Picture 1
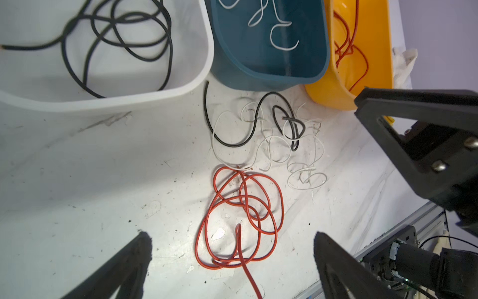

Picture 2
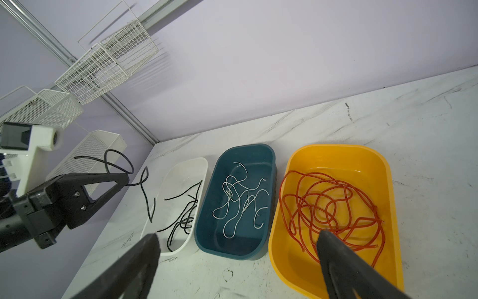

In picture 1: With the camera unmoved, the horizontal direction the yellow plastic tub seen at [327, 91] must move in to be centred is left.
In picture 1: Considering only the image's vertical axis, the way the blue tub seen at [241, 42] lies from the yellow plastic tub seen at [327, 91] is up.
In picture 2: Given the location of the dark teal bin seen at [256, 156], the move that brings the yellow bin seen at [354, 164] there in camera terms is 18.2 cm to the left, 0.8 cm up and 12.1 cm forward.
